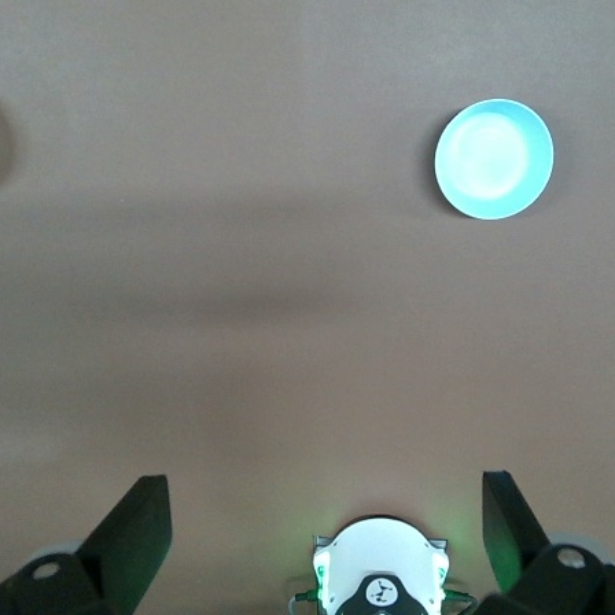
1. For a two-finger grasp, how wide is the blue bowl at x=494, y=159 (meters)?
0.121 m
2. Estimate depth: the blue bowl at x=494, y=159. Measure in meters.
0.575 m
